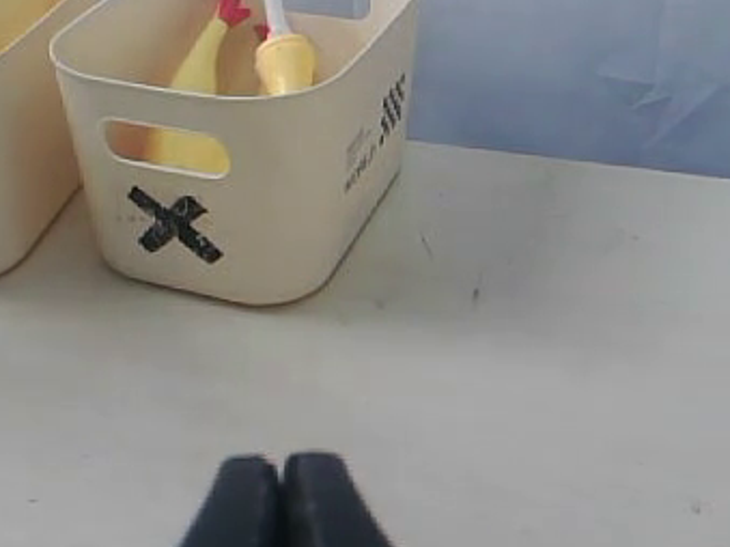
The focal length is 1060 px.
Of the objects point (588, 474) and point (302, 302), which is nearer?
point (588, 474)

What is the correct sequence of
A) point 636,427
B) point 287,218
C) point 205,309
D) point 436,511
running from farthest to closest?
point 205,309
point 287,218
point 636,427
point 436,511

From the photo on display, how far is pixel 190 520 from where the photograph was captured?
0.497 m

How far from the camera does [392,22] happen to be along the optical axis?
2.063 feet

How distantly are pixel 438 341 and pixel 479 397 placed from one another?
0.051m

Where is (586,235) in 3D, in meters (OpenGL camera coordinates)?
(0.142, 0.025, -0.699)

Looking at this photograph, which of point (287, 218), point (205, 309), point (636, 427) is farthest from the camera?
point (205, 309)

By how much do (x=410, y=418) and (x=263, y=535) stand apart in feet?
1.520

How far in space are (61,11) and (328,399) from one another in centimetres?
29.3

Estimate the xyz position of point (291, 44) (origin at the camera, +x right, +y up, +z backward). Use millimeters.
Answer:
(-49, 153, -703)

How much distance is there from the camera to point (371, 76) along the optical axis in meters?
0.616

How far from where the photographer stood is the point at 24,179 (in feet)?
2.109

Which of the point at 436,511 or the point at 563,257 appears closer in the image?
the point at 436,511

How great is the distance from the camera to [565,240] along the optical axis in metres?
0.695

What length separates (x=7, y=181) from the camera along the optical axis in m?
0.633

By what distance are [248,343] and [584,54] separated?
421 millimetres

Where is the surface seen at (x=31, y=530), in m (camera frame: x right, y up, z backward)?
(-0.156, -0.120, -0.491)

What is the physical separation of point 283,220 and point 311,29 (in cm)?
22.7

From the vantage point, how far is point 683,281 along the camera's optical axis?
0.660m

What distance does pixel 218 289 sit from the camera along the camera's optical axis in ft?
2.050

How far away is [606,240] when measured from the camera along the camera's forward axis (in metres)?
0.695

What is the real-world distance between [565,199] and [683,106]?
0.200m

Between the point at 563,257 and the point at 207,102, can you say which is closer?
the point at 207,102
